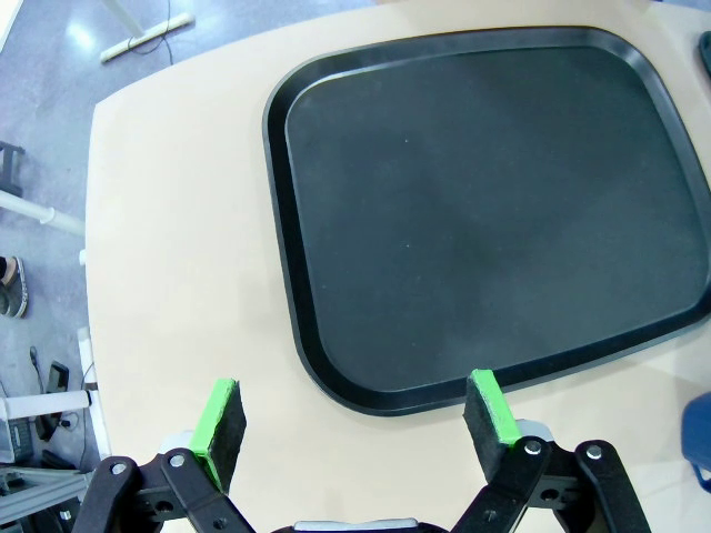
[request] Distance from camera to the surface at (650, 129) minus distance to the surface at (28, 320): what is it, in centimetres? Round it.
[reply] -98
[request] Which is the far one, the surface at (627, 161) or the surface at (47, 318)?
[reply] surface at (47, 318)
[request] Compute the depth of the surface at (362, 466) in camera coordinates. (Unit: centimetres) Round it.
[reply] 25
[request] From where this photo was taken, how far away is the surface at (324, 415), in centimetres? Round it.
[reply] 26
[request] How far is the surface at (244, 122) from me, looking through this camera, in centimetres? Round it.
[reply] 30
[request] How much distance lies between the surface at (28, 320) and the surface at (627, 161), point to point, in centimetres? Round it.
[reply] 184
